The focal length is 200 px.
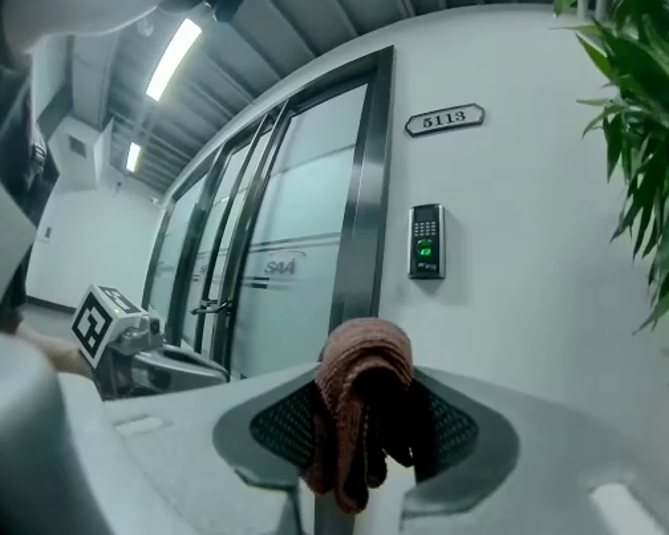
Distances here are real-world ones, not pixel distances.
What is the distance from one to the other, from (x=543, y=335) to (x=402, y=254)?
0.37m

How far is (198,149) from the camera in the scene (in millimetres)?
2934

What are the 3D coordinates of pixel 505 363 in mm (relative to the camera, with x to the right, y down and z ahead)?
(334, 198, 293)

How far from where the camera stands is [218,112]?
2.21 metres

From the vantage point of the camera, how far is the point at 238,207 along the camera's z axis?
3.770 feet

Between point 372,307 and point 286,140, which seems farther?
point 286,140

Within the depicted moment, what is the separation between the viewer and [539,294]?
0.28m

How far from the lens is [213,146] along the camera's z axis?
2.35 meters

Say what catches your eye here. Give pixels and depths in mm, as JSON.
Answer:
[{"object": "room number plate", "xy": [445, 121], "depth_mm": 501}, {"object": "brown cloth", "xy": [363, 418], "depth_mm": 79}]

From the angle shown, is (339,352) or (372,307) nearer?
(339,352)

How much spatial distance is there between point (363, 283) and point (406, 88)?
0.86 metres

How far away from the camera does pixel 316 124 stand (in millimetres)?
1047

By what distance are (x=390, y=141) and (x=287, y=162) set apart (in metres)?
0.68

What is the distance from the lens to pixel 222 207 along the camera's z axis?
1462 millimetres

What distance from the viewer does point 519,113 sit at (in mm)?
358

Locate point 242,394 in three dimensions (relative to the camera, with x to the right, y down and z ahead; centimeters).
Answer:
(-3.4, 4.5, 6.3)

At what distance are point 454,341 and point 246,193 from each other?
43.96 inches

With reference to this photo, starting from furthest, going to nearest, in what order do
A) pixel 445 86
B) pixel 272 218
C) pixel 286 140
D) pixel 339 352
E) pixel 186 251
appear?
pixel 186 251
pixel 286 140
pixel 272 218
pixel 445 86
pixel 339 352
